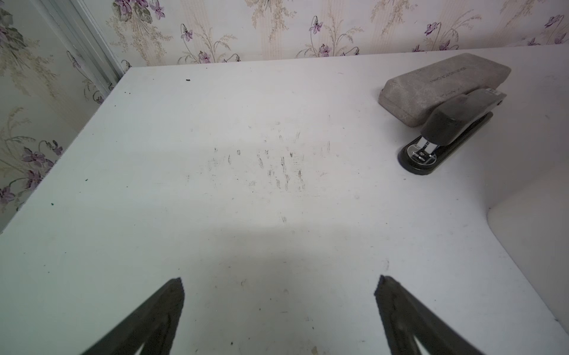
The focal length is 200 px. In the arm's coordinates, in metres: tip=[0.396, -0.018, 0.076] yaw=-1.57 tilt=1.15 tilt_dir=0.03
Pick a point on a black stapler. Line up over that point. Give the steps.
Black stapler: pixel (457, 119)
Spot straight below the gripper: (287, 309)
Error right in the picture ≈ 0.152 m
Error up in the picture ≈ 0.123 m
Picture right, in the arm's axes = (cos(yaw), sin(yaw)) = (cos(-1.57), sin(-1.57)) = (0.001, -1.000)
Picture up, in the arm's axes = (-sin(yaw), cos(yaw)) = (1.000, 0.001)
Move = error right × picture right + error up × picture up = 0.152 × (0.001, -1.000) + 0.123 × (1.000, 0.001) = (0.123, -0.152) m
Target = tip + move = (0.396, -0.018) + (0.123, -0.152) = (0.519, -0.170) m
Distance to move = √(0.123² + (-0.152)²) = 0.196 m
Already lined up (within 0.02 m)? 0.196 ≥ 0.02, so no
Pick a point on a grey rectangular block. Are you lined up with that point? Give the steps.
Grey rectangular block: pixel (415, 91)
Spot straight below the gripper: (287, 309)
Error right in the picture ≈ 0.161 m
Error up in the picture ≈ 0.205 m
Picture right, in the arm's axes = (cos(yaw), sin(yaw)) = (cos(-1.57), sin(-1.57)) = (0.001, -1.000)
Picture up, in the arm's axes = (-sin(yaw), cos(yaw)) = (1.000, 0.001)
Move = error right × picture right + error up × picture up = 0.161 × (0.001, -1.000) + 0.205 × (1.000, 0.001) = (0.205, -0.161) m
Target = tip + move = (0.396, -0.018) + (0.205, -0.161) = (0.601, -0.179) m
Distance to move = √(0.205² + (-0.161)²) = 0.261 m
Lined up (within 0.02 m)? 0.261 ≥ 0.02, so no
